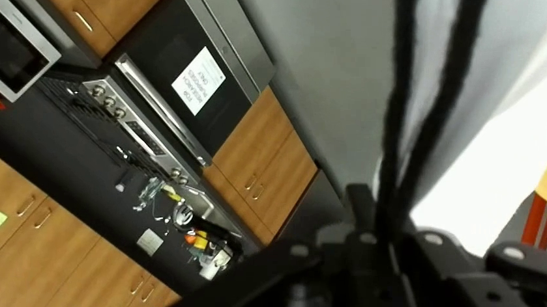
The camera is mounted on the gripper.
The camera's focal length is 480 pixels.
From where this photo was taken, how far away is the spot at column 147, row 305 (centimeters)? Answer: 313.6
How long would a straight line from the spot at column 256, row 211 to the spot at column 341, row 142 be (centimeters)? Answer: 80.1
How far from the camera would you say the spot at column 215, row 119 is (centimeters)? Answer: 280.1
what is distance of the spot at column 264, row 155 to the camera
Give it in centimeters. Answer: 344.0
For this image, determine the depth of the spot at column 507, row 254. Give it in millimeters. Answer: 116
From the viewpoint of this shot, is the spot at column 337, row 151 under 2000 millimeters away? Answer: No.
